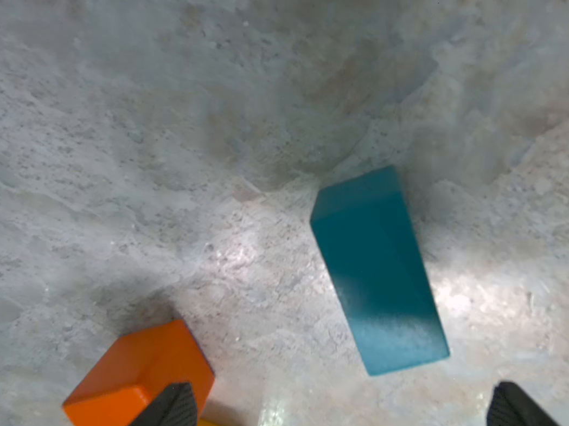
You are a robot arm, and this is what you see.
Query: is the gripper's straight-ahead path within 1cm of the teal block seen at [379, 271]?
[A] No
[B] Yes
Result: [A] No
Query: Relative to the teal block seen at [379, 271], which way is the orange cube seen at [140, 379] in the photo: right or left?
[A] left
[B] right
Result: [A] left
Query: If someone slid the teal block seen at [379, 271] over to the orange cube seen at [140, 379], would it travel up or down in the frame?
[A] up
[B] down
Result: [B] down
